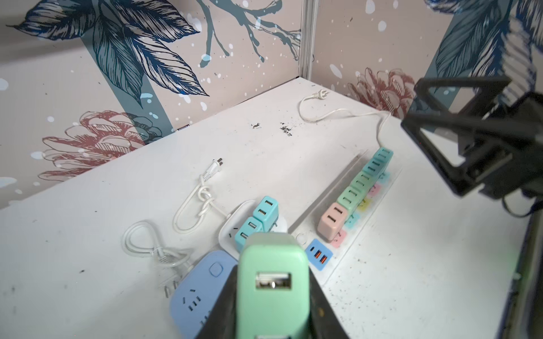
1. In this picture, how far from the camera is the point at x=156, y=310?
27.3 centimeters
2. Distance of the point at x=243, y=61 from the lens?
64.1 centimeters
3. Check whether the distance from the camera to the point at x=254, y=180 is below 90 centimeters. (yes/no)
Yes
4. Range to the point at x=241, y=117?
60.5 centimeters
5. Tell me the distance from the camera to the point at x=51, y=302.
28.7 centimeters
6. Find which of the point at x=112, y=199 and the point at x=494, y=235 lies farther from the camera.
The point at x=112, y=199
7. In the actual world, the point at x=51, y=302 is how far from the point at x=112, y=199?
17.5 centimeters
